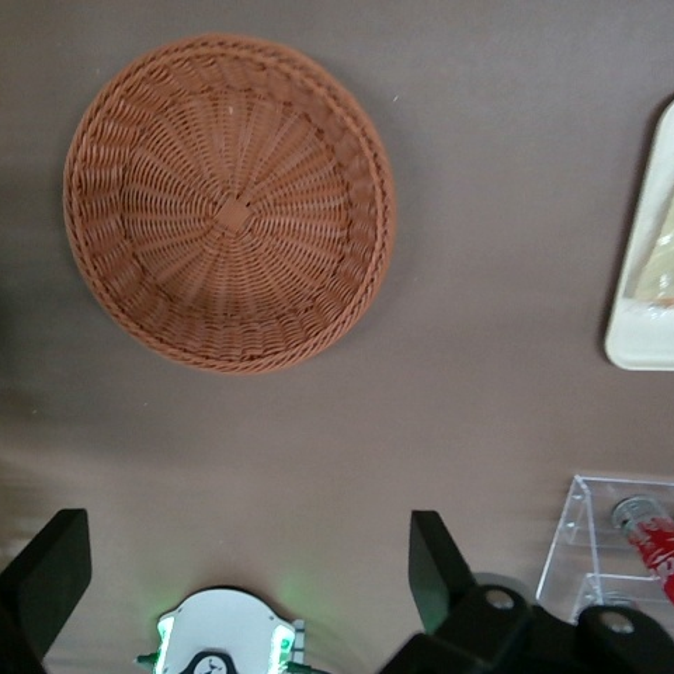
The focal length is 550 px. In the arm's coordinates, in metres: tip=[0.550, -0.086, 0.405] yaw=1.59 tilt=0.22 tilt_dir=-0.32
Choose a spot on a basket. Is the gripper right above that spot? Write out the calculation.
Basket: at (230, 202)
Going straight down, the gripper lands at: (308, 249)
Gap right in the image ≈ -0.072 m
Gap up in the image ≈ 0.045 m
Image right, in the arm's axes = (cos(yaw), sin(yaw)) = (cos(1.59), sin(1.59)) = (-0.019, 1.000)
Image up, in the arm's axes = (-sin(yaw), cos(yaw)) = (-1.000, -0.019)
Move = gap right × image right + gap up × image up = -0.072 × (-0.019, 1.000) + 0.045 × (-1.000, -0.019) = (-0.044, -0.073) m
Target = tip + move = (0.550, -0.086) + (-0.044, -0.073) = (0.506, -0.159) m
Length of the move = √((-0.044)² + (-0.073)²) = 0.085 m
Lined up (within 0.02 m)? 0.085 ≥ 0.02, so no
